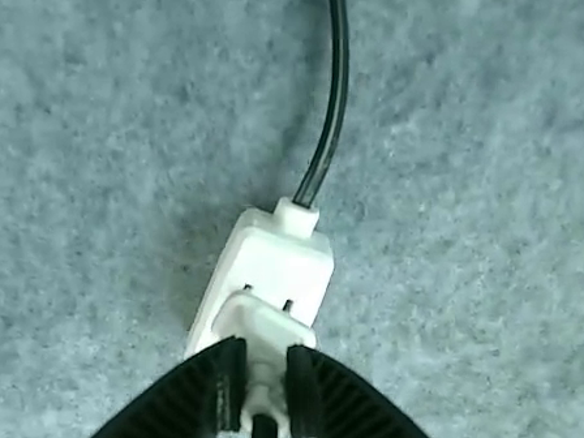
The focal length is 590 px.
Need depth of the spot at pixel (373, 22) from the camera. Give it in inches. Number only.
5.8
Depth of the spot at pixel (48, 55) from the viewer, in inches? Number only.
5.9
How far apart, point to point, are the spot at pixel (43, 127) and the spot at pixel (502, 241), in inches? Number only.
5.1
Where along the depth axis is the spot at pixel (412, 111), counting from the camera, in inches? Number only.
6.2
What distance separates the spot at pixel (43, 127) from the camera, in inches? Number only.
6.1
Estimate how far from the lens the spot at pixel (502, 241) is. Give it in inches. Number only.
6.7
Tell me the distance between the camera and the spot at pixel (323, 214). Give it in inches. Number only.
6.5
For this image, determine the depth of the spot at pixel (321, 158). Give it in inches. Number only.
6.0
